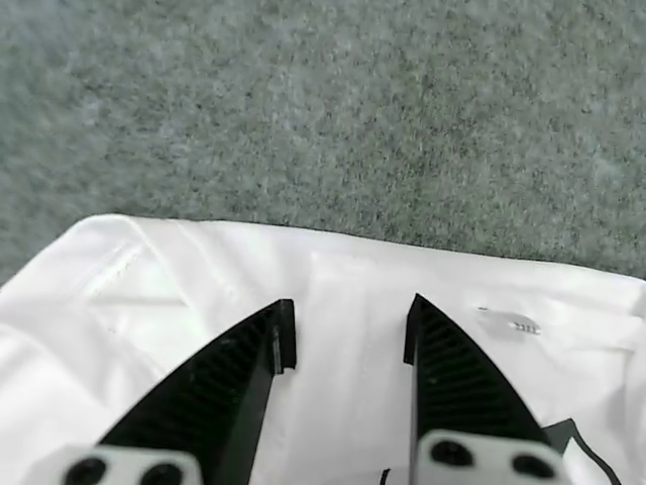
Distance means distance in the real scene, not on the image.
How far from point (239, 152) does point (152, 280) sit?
1.77 inches

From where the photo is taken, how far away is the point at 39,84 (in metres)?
0.121

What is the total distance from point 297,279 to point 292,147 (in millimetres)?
41

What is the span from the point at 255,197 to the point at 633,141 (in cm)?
15.8

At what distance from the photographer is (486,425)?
0.276 ft

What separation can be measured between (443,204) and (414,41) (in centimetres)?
5.7

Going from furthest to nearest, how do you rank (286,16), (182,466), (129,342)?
(286,16), (129,342), (182,466)

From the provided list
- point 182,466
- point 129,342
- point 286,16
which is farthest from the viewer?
point 286,16

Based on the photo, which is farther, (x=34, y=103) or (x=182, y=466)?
(x=34, y=103)

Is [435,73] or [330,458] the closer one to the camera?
[330,458]

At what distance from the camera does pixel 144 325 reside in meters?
0.121

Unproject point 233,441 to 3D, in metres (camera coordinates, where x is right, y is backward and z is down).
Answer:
(-0.014, -0.086, 0.038)

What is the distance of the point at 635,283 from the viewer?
0.159m

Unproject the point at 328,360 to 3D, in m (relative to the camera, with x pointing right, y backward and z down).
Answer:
(0.005, -0.133, 0.035)

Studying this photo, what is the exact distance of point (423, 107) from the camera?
0.518 feet

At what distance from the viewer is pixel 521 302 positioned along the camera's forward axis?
0.493ft

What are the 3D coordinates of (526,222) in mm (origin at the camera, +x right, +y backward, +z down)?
(78, -168, -6)

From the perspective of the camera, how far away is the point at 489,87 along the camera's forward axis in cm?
16.7

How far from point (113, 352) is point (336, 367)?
0.060 meters

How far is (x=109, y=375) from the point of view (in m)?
0.115

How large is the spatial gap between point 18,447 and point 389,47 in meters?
0.156

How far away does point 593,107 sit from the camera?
181 millimetres

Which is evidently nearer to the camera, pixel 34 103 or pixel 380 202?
pixel 34 103
